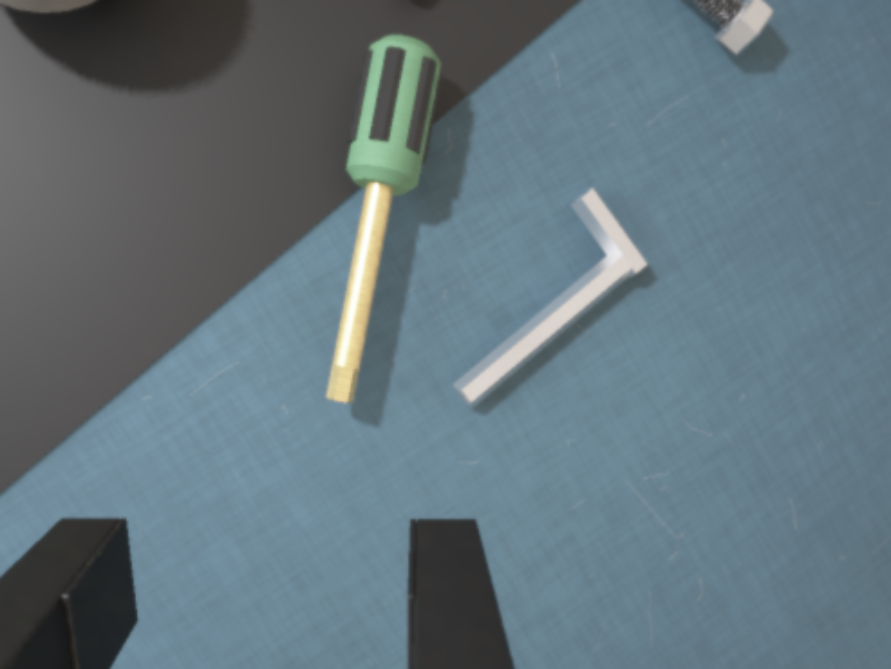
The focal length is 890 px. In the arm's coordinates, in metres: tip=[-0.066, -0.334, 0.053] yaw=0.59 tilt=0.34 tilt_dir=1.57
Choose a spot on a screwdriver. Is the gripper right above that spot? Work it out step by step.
Screwdriver: pixel (384, 172)
Where the gripper would land: (258, 471)
Offset right in the image ≈ 0.034 m
Offset up in the image ≈ 0.085 m
Image right, in the arm's axes = (cos(yaw), sin(yaw)) = (cos(0.59), sin(0.59)) = (0.831, 0.556)
Image up, in the arm's axes = (-sin(yaw), cos(yaw)) = (-0.556, 0.831)
Move = offset right * image right + offset up * image up = 0.034 * (0.831, 0.556) + 0.085 * (-0.556, 0.831) = (-0.019, 0.090) m
New position = tip + move = (-0.066, -0.334) + (-0.019, 0.090) = (-0.085, -0.244) m
Length of the move = sqrt((-0.019)^2 + 0.090^2) = 0.092 m
Lined up (within 0.02 m)? 0.092 >= 0.02, so no
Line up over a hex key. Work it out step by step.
Hex key: pixel (562, 306)
Where the gripper would land: (258, 471)
Offset right in the image ≈ 0.092 m
Offset up in the image ≈ 0.051 m
Image right, in the arm's axes = (cos(yaw), sin(yaw)) = (cos(0.59), sin(0.59)) = (0.831, 0.556)
Image up, in the arm's axes = (-sin(yaw), cos(yaw)) = (-0.556, 0.831)
Move = offset right * image right + offset up * image up = 0.092 * (0.831, 0.556) + 0.051 * (-0.556, 0.831) = (0.048, 0.094) m
New position = tip + move = (-0.066, -0.334) + (0.048, 0.094) = (-0.018, -0.240) m
Length of the move = sqrt(0.048^2 + 0.094^2) = 0.106 m
Lined up before the move (within 0.02 m)? 0.106 >= 0.02, so no
